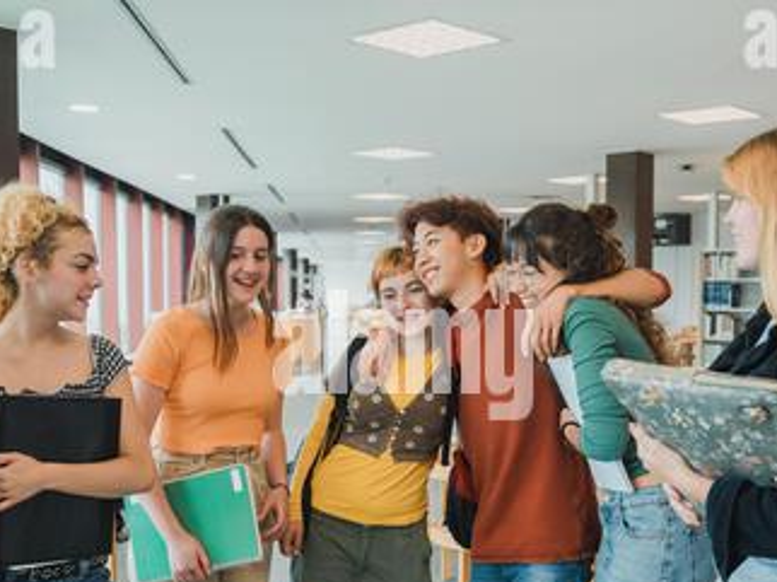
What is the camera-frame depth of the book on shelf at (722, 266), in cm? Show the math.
Edge pixels: (702, 272), (742, 272)
Real span across the view ≈ 35.2 cm
Span in the image = 742 - 702 = 40 px
Focal length ≈ 950 px
Depth = focal length · real span / span in the image = 950 · 35.2 / 40 = 836.0 cm
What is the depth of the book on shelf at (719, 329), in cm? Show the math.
Edge pixels: (704, 326), (740, 326)
Real span across the view ≈ 30.5 cm
Span in the image = 740 - 704 = 36 px
Depth = focal length · real span / span in the image = 950 · 30.5 / 36 = 804.9 cm
